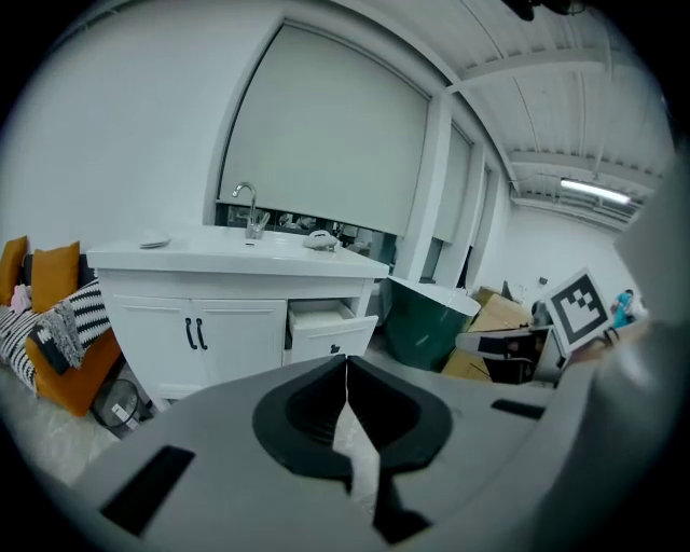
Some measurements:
In the depth comparison of the surface at (391,197) and the surface at (457,240), the closer one is the surface at (391,197).
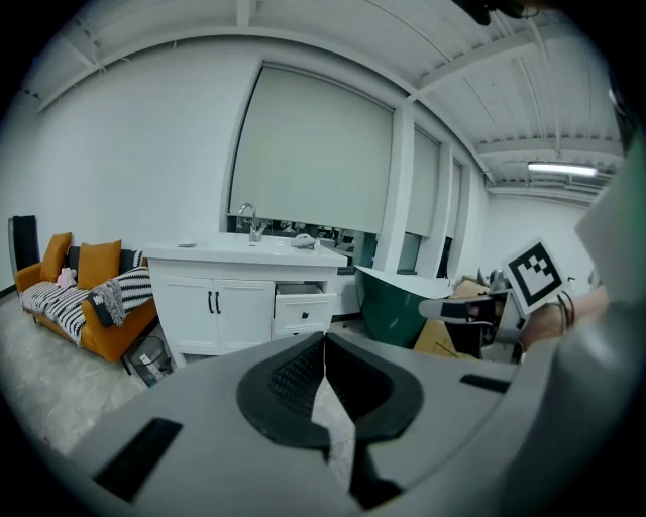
In the depth comparison of the surface at (349,185) and the surface at (330,254), the closer one is the surface at (330,254).
